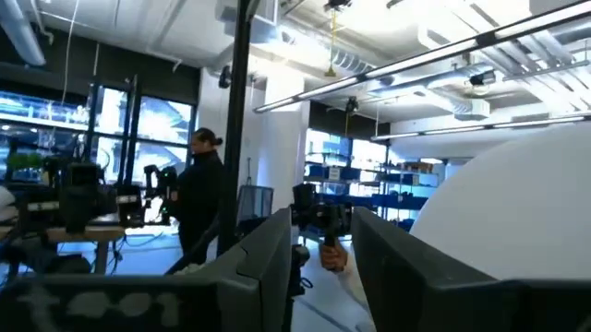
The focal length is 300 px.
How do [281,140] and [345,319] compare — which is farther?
[281,140]

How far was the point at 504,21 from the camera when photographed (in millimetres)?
2725

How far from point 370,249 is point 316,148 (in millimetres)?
5165

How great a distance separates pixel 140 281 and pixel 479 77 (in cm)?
466.4

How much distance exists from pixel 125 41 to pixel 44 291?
16.396ft

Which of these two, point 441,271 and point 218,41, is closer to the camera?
point 441,271

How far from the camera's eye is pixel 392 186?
213.09 inches

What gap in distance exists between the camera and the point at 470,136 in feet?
16.605

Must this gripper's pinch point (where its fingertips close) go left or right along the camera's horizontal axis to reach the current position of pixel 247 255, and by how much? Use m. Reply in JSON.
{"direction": "left", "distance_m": 0.022}

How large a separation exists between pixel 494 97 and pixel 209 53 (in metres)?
4.521

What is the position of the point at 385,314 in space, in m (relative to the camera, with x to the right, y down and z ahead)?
(0.023, 0.038, 0.078)

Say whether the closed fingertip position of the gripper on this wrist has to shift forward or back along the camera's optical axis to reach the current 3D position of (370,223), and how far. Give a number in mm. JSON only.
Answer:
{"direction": "back", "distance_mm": 20}

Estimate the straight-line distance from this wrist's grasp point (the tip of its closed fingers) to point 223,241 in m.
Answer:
0.732

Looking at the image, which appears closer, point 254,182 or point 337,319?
point 337,319

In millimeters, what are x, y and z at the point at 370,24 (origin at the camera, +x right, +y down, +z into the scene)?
(848, -1677, 3440)

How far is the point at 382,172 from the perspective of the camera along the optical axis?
5463 millimetres

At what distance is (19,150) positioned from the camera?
7.465ft

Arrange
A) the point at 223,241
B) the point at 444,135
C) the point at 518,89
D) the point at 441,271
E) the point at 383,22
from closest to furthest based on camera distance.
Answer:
the point at 441,271 < the point at 223,241 < the point at 383,22 < the point at 518,89 < the point at 444,135

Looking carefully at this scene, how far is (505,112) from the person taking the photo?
191.09 inches

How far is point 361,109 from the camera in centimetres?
550.7

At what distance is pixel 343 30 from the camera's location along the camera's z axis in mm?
3600

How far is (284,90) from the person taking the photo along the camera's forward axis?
4.619 meters

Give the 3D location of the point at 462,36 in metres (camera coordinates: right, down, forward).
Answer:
(1.725, -1.393, 3.101)

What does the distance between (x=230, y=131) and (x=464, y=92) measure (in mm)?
5002

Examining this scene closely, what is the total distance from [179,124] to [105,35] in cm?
147.5

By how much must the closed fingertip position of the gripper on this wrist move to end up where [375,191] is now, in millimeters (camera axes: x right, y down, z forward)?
(1399, 380, 5301)

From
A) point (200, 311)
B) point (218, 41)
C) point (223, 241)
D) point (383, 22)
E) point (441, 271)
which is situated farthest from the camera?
point (218, 41)
